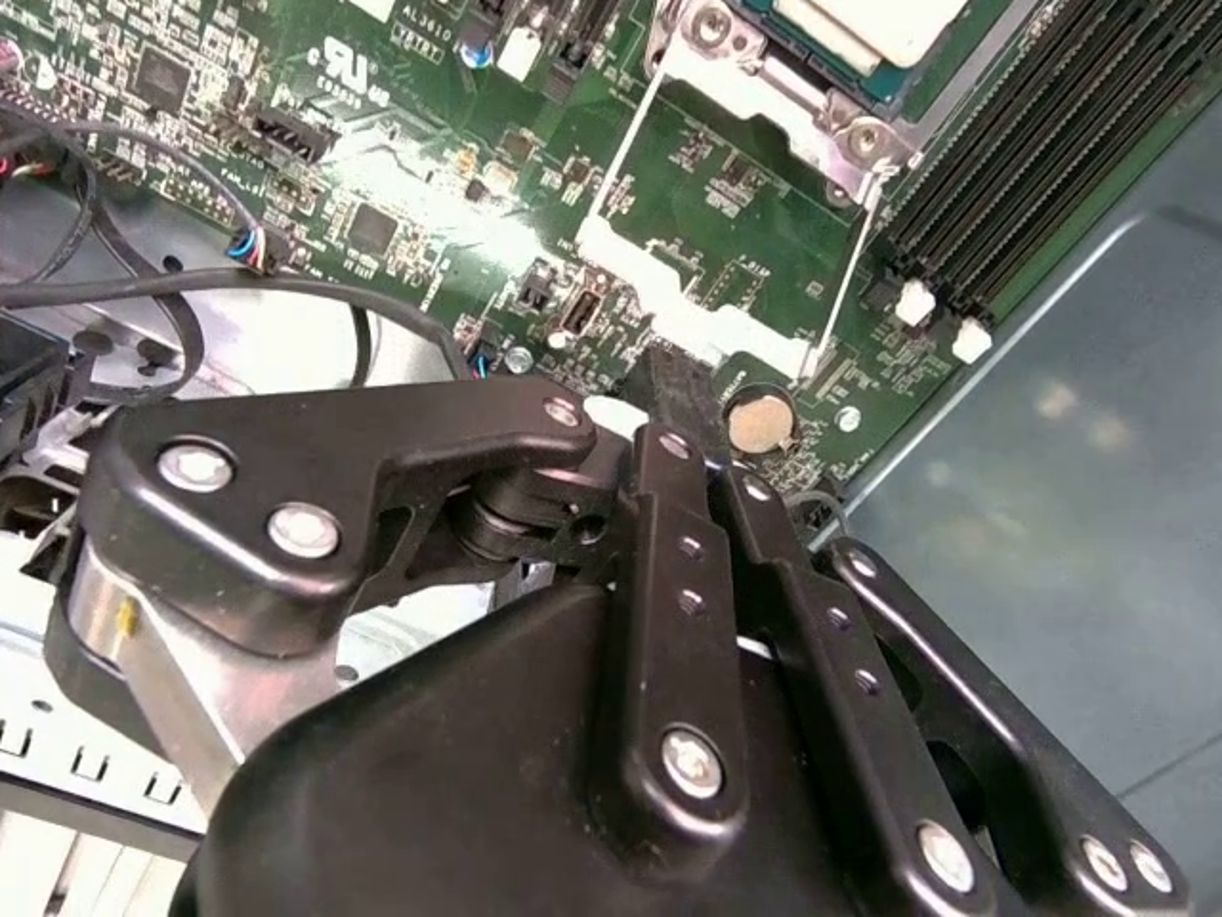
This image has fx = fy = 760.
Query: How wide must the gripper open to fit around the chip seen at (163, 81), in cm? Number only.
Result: 1.3
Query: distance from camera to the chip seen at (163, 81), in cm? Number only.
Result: 18.3
